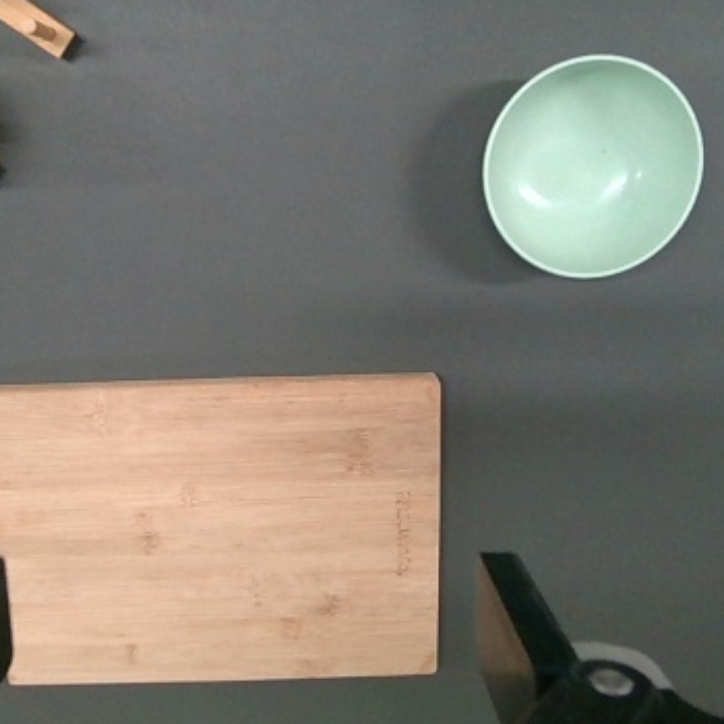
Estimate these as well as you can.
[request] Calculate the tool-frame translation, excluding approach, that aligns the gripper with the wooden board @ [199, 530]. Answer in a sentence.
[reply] Move 2.4 inches to the left and 5.5 inches down.
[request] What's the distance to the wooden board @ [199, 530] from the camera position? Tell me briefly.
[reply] 23.0 inches.
